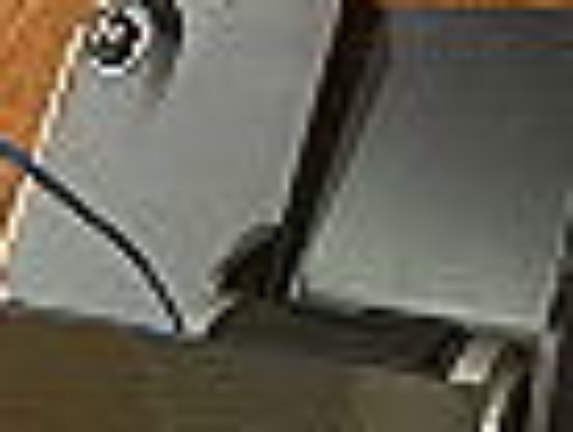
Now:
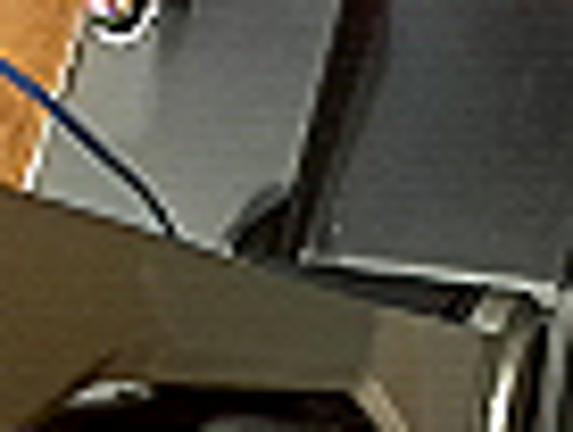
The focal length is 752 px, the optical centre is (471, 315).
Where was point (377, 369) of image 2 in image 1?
out of view
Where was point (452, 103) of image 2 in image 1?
[442, 140]
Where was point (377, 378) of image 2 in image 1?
out of view
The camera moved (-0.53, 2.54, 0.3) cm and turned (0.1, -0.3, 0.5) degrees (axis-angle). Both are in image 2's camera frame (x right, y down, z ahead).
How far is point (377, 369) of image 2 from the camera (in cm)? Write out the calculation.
Same point in image 1: out of view, so can't triangulate
Depth ≈ 27.0 cm
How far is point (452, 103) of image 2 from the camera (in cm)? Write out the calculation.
Same point in image 1: (442, 140)
Lens distortion: small
Corrected for the turn = (442, 140) rotated by (-0.1, 0.3, -0.5) degrees = (444, 142)
Disparity in y = 142 - 103 = 39 px
Pixels from centre = 142 - 315 = -173 px
Depth = (focal length × move down - pixels from centre × move ahead) / disparity = (752 × 2.54 - (-173) × 0.3) / 39 = (1910.08 - (-51.9)) / 39 = 1961.98 / 39 = 50.3 cm
